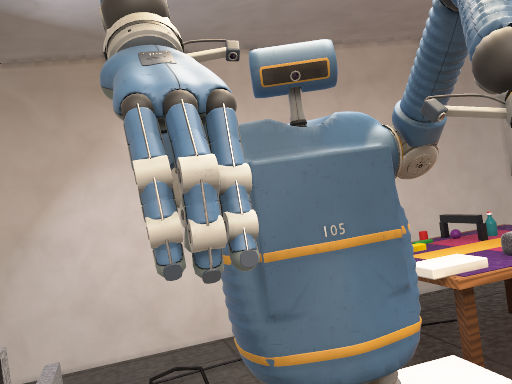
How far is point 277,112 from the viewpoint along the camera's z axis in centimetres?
482.3

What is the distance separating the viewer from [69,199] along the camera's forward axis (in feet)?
14.010

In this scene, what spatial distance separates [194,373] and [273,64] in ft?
10.484

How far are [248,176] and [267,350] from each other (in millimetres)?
741

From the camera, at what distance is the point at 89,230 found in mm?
4306

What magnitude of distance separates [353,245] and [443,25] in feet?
1.622

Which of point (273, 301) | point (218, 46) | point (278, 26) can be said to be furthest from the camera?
point (218, 46)

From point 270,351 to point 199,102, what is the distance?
29.97 inches

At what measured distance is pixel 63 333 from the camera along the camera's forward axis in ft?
13.835

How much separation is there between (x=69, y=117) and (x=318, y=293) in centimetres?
377.9

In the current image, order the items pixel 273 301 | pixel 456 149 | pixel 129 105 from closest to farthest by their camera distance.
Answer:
pixel 129 105 → pixel 273 301 → pixel 456 149

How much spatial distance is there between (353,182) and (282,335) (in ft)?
1.227

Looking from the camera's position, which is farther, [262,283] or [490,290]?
[490,290]

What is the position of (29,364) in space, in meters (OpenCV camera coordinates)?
(-1.907, 1.453, 4.136)

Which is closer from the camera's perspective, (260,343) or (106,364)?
(260,343)

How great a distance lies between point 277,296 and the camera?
41.68 inches

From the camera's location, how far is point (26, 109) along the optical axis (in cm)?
420.3

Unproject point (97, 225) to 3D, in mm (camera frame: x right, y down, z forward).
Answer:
(-1396, 295, 4325)

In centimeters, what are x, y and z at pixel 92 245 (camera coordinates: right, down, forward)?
(-143.4, 46.9, 430.8)

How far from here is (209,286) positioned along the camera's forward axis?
15.013ft

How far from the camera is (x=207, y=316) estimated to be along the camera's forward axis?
4560 mm

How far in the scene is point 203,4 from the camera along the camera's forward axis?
11.541 ft

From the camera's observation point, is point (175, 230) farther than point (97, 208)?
No
